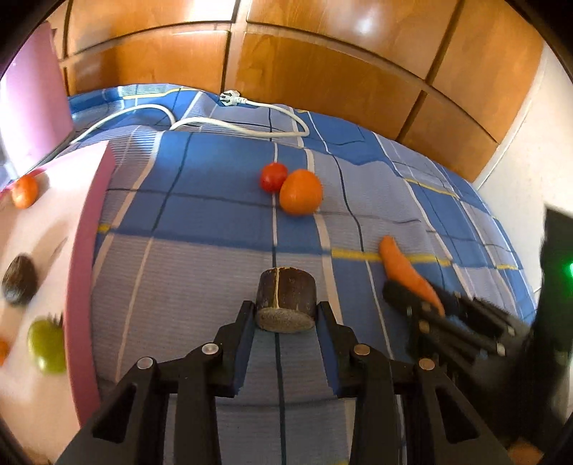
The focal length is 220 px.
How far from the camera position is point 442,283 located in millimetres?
178

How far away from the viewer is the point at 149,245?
5.33 inches

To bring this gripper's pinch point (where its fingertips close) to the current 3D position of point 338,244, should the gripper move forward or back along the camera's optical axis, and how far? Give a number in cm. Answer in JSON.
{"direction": "forward", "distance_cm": 4.9}

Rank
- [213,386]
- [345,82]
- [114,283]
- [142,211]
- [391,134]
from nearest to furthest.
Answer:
[213,386], [114,283], [142,211], [345,82], [391,134]

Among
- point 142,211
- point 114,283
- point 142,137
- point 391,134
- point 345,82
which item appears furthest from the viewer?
point 391,134

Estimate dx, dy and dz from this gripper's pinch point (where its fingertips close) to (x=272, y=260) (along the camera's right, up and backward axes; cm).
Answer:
(-0.8, 2.7, -2.4)

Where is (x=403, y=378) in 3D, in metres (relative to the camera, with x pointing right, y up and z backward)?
(0.044, -0.048, -0.062)

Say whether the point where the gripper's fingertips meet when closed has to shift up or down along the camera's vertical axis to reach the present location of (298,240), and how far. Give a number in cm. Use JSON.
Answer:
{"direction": "up", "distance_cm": 4.2}

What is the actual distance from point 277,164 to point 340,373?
176mm

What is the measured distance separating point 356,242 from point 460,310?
109mm

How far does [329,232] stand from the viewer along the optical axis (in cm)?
18.5

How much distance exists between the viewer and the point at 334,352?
0.253 feet

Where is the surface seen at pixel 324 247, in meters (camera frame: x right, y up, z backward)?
(0.032, 0.001, -0.173)

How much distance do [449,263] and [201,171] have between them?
0.941 ft

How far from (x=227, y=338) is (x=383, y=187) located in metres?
0.241

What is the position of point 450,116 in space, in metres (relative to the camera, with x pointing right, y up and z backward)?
(0.392, 0.314, -0.335)

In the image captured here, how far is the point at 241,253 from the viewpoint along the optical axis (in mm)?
152

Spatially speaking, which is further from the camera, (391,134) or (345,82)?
(391,134)

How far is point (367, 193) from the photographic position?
0.762 feet

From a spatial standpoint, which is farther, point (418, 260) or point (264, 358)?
point (418, 260)

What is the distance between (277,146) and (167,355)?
0.733 ft

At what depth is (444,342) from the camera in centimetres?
7.9

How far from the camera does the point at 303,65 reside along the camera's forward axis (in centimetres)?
28.2

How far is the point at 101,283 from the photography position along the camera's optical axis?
107 mm

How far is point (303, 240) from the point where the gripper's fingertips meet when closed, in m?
0.061

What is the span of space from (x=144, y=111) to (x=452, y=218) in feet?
1.700
